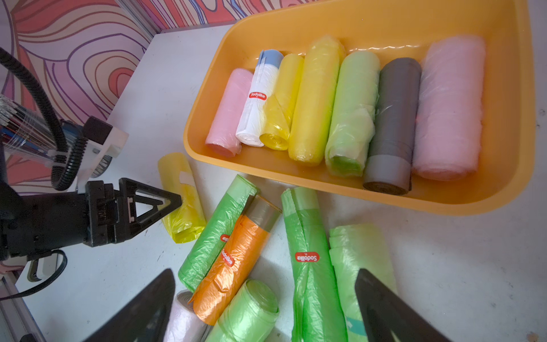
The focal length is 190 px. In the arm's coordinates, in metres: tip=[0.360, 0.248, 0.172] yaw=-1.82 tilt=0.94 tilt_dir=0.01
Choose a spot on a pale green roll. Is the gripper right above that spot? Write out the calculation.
Pale green roll: pixel (352, 125)
Where the gripper would land: (304, 272)
Offset right in the picture ≈ 0.068 m
Offset up in the picture ≈ 0.138 m
Picture right, in the arm's axes = (cos(yaw), sin(yaw)) = (cos(-1.82), sin(-1.82)) = (-0.247, -0.969)
Picture up, in the arm's axes = (-sin(yaw), cos(yaw)) = (0.969, -0.247)
Move = offset right × picture right + offset up × picture up = 0.068 × (-0.247, -0.969) + 0.138 × (0.969, -0.247) = (0.117, -0.100) m
Target = tip + move = (0.360, 0.248) + (0.117, -0.100) = (0.477, 0.148) m
Length of the move = √(0.117² + (-0.100)²) = 0.154 m
Lined up (within 0.02 m)? 0.154 ≥ 0.02, so no
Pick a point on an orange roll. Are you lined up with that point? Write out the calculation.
Orange roll: pixel (217, 289)
Where the gripper would land: (304, 272)
Offset right in the picture ≈ -0.105 m
Offset up in the picture ≈ -0.017 m
Picture right, in the arm's axes = (cos(yaw), sin(yaw)) = (cos(-1.82), sin(-1.82)) = (-0.247, -0.969)
Picture up, in the arm's axes = (-sin(yaw), cos(yaw)) = (0.969, -0.247)
Move = offset right × picture right + offset up × picture up = -0.105 × (-0.247, -0.969) + (-0.017) × (0.969, -0.247) = (0.009, 0.106) m
Target = tip + move = (0.360, 0.248) + (0.009, 0.106) = (0.369, 0.354) m
Length of the move = √(0.009² + 0.106²) = 0.106 m
Lined up (within 0.02 m)? 0.106 ≥ 0.02, so no
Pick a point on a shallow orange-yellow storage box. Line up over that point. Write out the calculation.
Shallow orange-yellow storage box: pixel (392, 27)
Where the gripper would land: (304, 272)
Offset right in the picture ≈ 0.144 m
Offset up in the picture ≈ 0.281 m
Picture right, in the arm's axes = (cos(yaw), sin(yaw)) = (cos(-1.82), sin(-1.82)) = (-0.247, -0.969)
Picture up, in the arm's axes = (-sin(yaw), cos(yaw)) = (0.969, -0.247)
Move = offset right × picture right + offset up × picture up = 0.144 × (-0.247, -0.969) + 0.281 × (0.969, -0.247) = (0.237, -0.209) m
Target = tip + move = (0.360, 0.248) + (0.237, -0.209) = (0.597, 0.039) m
Length of the move = √(0.237² + (-0.209)²) = 0.316 m
Already lined up (within 0.02 m)? 0.316 ≥ 0.02, so no
